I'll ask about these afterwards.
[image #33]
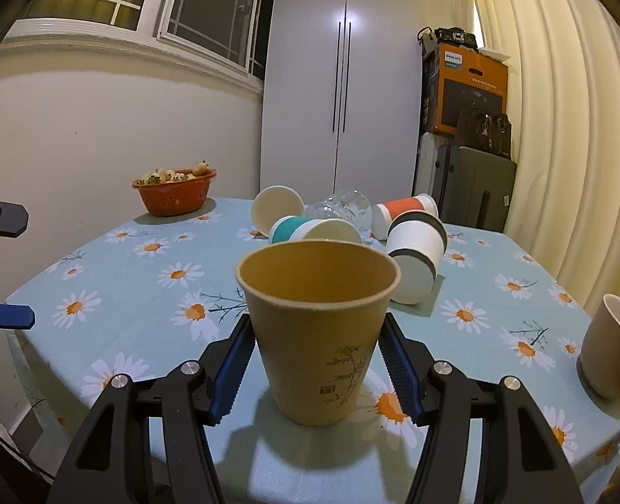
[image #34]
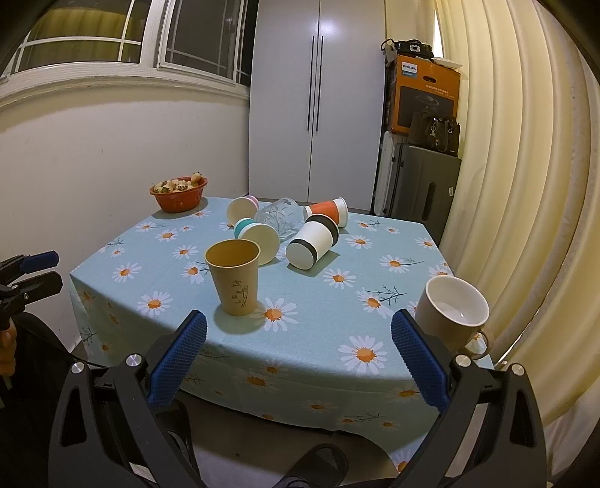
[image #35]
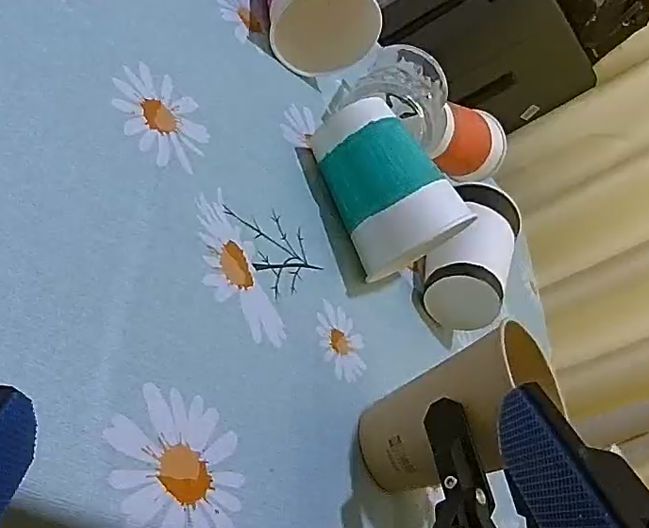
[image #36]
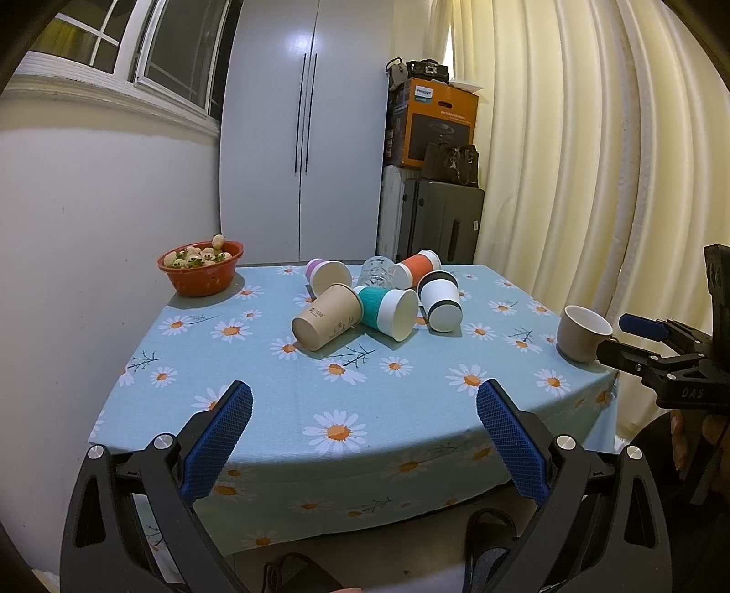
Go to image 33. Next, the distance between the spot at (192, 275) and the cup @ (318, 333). About 219 mm, straight-line.
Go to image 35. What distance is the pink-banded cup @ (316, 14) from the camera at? Around 347 mm.
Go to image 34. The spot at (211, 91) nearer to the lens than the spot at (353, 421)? no
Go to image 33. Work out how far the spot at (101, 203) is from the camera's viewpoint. Roughly 544 mm from the viewpoint.
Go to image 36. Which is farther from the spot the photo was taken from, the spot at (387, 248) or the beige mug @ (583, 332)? Farther: the spot at (387, 248)
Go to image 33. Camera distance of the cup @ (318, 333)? Estimated at 83 mm.
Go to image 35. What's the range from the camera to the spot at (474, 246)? Maybe 389 mm.
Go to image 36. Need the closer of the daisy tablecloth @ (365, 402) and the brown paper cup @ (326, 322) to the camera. The daisy tablecloth, it seems.
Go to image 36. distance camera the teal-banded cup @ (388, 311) About 379 mm from the camera.
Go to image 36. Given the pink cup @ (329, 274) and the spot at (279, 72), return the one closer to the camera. Should be the pink cup @ (329, 274).
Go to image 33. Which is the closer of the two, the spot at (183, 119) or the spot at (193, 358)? That would be the spot at (193, 358).
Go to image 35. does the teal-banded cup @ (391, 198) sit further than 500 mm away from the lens no
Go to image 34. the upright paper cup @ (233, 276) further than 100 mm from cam yes
